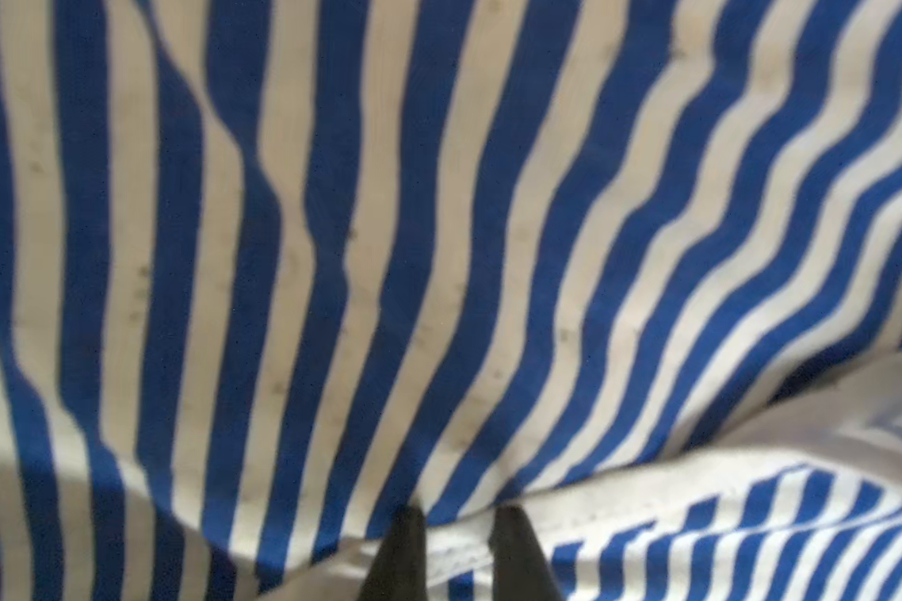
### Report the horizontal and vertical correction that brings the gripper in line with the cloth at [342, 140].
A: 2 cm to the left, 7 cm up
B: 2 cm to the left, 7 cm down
A

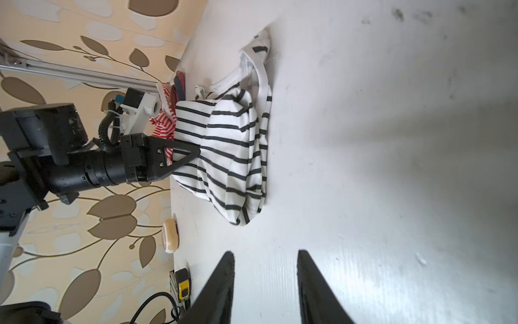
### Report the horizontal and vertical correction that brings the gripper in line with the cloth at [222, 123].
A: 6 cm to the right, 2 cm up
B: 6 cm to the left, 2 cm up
B

